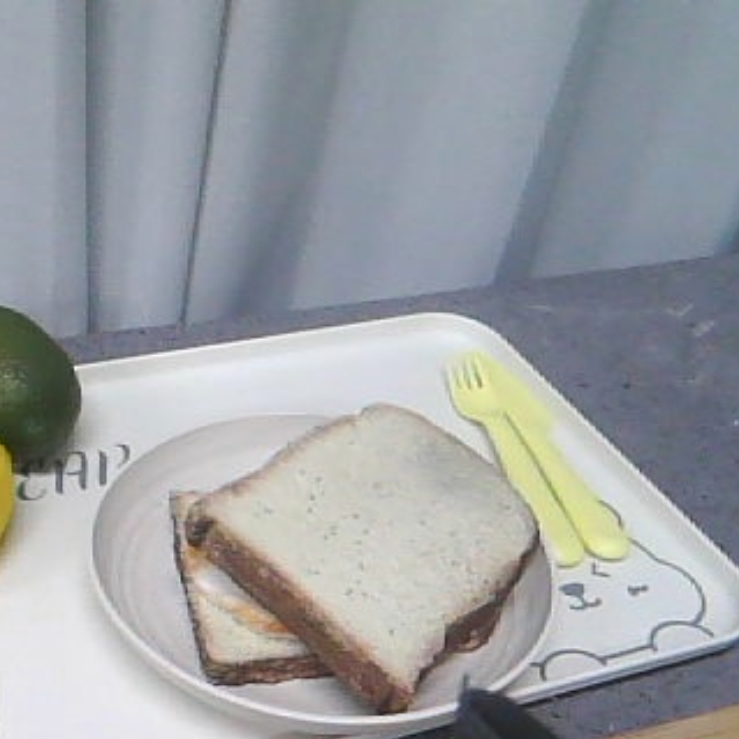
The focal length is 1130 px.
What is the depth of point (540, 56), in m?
0.654
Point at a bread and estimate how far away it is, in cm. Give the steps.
Location: (381, 538)
Endpoints: (282, 448), (486, 638)
Size in pixels = sqrt((486 - 282)^2 + (638 - 448)^2) = 279 px
True size ≈ 11.2 cm
Distance = focal length * true size / size in pixels = 1130 * 11.2 / 279 = 45.4 cm
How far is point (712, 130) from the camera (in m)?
0.734
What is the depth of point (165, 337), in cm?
65.1
